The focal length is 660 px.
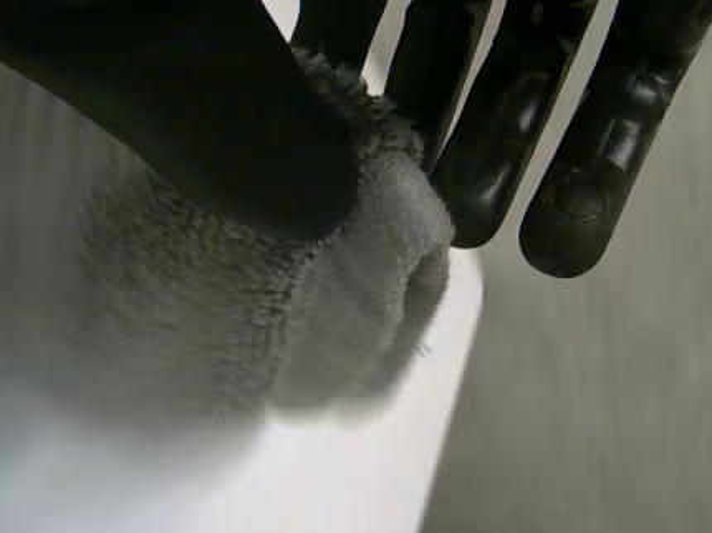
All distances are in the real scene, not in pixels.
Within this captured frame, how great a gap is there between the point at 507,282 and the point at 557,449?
0.216m

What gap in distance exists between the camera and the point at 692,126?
1.839ft

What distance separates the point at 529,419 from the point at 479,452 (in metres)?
0.080

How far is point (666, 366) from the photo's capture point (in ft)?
2.161

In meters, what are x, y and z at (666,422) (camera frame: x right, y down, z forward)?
(0.329, 0.166, 0.684)

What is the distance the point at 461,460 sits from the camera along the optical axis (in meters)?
0.791

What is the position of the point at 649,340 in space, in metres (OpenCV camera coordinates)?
(0.296, 0.074, 0.652)

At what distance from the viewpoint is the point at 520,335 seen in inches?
27.34

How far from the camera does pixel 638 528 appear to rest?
75.1 centimetres

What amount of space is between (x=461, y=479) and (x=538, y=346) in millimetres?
219

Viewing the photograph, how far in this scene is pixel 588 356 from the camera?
0.681 m

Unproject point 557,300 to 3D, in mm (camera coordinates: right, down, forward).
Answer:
(206, 35, 666)

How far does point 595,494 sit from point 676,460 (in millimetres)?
101

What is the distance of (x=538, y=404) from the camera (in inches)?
28.46

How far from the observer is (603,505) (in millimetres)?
753

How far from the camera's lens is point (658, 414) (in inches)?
26.89
